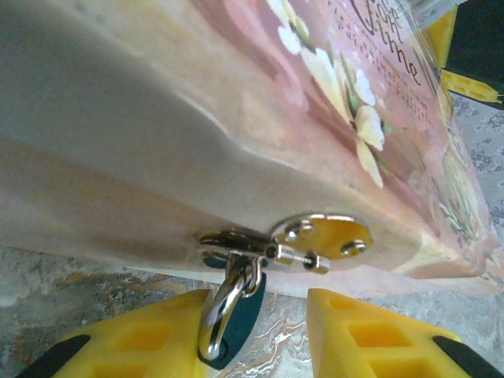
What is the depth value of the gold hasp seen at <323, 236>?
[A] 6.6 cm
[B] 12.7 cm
[A] 6.6 cm
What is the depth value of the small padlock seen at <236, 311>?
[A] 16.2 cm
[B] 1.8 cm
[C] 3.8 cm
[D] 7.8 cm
[D] 7.8 cm
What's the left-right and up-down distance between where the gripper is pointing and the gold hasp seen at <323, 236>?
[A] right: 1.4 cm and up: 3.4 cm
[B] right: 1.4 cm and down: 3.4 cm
[A] right: 1.4 cm and up: 3.4 cm
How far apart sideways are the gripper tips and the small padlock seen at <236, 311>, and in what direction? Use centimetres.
Left: 0.5 cm
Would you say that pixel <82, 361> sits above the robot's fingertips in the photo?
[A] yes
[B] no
[B] no
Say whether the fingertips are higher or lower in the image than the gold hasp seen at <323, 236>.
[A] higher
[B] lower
[B] lower
